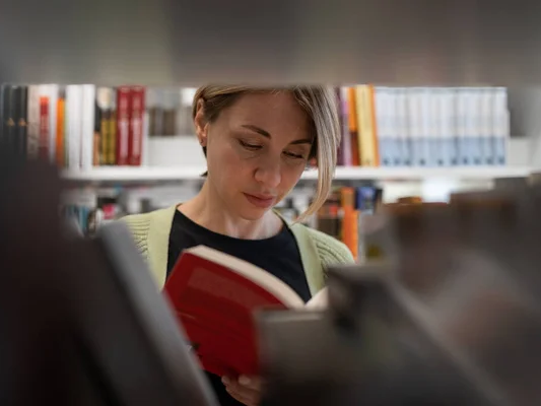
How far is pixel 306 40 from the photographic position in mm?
351

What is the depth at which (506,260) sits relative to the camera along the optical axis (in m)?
0.28

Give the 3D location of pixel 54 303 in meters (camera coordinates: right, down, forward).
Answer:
(-0.10, 0.05, 0.24)

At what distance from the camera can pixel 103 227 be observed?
0.26 metres

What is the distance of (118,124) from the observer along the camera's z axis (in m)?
2.12

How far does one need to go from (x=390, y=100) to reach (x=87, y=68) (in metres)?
1.83

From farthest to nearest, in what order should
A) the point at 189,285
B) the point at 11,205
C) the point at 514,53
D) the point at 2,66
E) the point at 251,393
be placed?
the point at 251,393 > the point at 189,285 > the point at 514,53 > the point at 2,66 > the point at 11,205

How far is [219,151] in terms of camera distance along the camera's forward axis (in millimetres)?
1197

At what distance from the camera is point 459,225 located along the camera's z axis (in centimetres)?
29

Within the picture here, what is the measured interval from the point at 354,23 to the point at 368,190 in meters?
1.85

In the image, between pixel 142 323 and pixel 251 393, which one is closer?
pixel 142 323

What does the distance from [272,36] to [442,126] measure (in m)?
1.92

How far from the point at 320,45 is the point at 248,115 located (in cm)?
75

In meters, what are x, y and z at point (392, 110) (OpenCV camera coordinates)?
(0.49, -0.37, 2.12)

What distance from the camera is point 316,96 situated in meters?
1.09

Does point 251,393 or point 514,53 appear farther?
point 251,393

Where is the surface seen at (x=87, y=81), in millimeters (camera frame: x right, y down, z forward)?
(-166, -110, 482)

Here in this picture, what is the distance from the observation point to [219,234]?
1348 millimetres

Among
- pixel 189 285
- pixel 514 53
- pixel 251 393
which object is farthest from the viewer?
pixel 251 393

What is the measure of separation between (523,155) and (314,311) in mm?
2326

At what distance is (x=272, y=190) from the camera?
126 cm

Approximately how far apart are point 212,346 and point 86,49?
0.33m

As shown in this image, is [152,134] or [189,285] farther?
[152,134]
